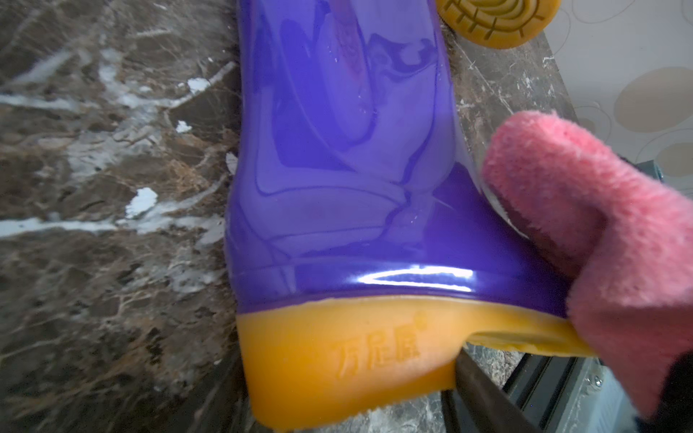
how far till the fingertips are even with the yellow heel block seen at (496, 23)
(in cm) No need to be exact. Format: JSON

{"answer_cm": 24}

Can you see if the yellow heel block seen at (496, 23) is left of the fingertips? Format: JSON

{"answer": false}

